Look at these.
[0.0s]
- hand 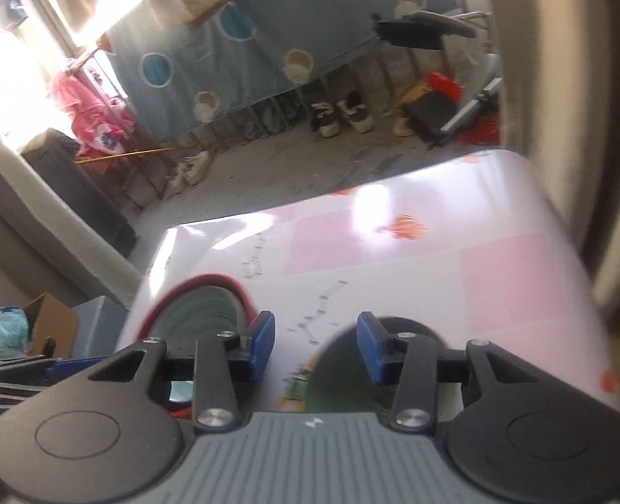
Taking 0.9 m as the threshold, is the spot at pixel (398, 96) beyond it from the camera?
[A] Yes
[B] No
A

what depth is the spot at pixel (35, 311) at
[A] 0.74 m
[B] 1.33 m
A

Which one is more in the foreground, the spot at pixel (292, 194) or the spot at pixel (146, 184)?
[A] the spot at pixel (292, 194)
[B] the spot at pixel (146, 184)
A

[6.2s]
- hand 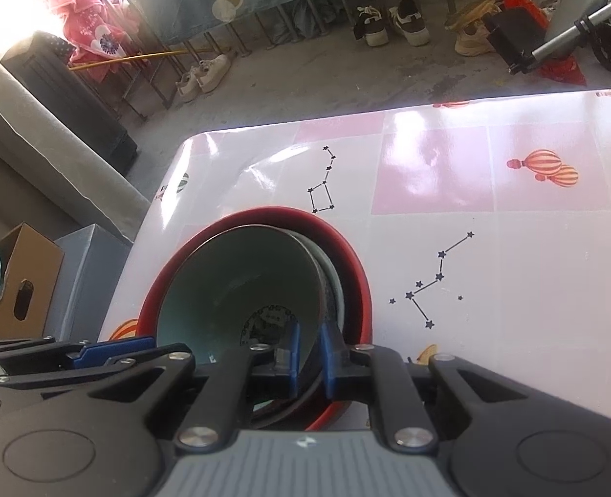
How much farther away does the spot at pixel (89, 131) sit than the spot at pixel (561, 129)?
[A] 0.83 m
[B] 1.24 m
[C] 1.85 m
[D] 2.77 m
B

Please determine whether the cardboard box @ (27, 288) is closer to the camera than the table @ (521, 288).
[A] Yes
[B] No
B

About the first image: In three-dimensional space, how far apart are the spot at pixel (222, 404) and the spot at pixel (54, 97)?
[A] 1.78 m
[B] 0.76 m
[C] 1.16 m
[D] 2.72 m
D

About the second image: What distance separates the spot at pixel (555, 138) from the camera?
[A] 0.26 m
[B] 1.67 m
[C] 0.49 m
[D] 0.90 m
A

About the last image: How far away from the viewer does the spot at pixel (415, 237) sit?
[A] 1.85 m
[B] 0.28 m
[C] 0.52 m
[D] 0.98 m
B

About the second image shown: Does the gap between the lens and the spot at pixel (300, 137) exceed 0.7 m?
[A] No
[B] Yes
A

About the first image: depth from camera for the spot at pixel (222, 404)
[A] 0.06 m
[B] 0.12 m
A

